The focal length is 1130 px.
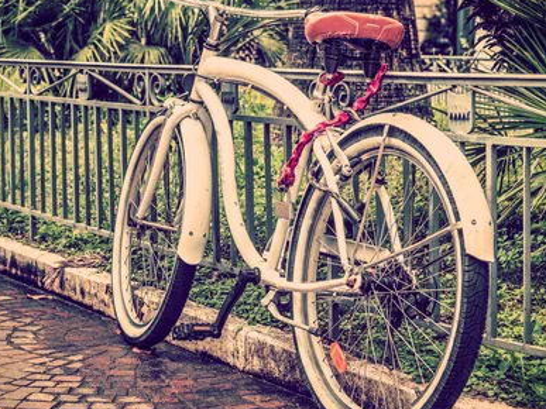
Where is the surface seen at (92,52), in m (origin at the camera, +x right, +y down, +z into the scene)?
(-1.88, -1.58, 11.77)

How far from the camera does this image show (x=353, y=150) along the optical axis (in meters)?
4.13

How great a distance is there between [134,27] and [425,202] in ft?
27.1

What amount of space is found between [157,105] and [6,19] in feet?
22.5

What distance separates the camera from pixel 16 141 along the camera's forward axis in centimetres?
775

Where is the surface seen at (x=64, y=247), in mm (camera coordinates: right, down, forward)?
(-1292, 266, 6994)

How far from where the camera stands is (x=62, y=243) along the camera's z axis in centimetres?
704

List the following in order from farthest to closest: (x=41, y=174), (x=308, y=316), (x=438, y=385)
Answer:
(x=41, y=174) > (x=308, y=316) > (x=438, y=385)

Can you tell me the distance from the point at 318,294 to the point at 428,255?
0.50 metres

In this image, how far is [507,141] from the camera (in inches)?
162

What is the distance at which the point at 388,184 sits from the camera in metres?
4.37

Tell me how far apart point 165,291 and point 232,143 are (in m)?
0.81

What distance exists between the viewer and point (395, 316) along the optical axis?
403 cm

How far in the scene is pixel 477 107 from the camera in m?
5.91

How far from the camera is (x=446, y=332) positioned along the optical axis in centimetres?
408

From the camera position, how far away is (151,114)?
6.08 m

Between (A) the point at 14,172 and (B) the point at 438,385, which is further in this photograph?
(A) the point at 14,172

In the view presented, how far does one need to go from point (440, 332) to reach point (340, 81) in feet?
3.34

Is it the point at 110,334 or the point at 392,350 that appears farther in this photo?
the point at 110,334

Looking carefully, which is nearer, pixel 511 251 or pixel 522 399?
pixel 522 399

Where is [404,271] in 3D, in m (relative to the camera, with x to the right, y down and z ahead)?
(0.46, 0.23, 3.97)

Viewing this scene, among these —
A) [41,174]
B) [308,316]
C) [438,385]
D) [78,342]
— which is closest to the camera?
[438,385]

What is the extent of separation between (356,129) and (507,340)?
3.15 feet
